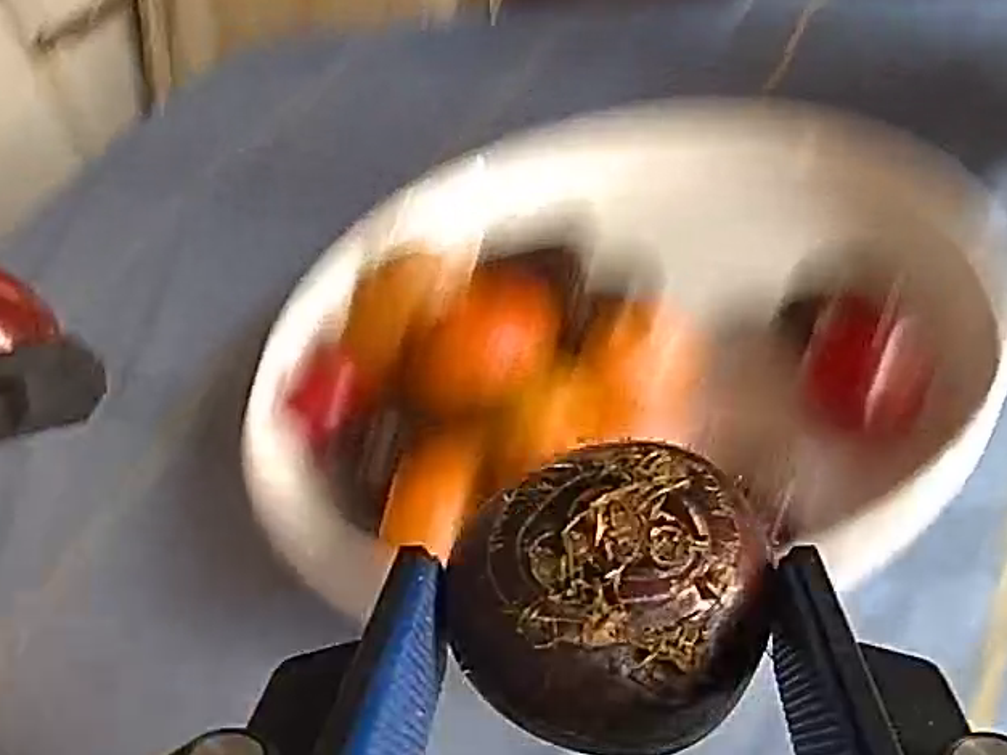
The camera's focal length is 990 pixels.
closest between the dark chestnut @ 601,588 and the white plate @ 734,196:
dark chestnut
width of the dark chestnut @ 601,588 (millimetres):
38
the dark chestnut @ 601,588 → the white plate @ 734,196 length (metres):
0.31
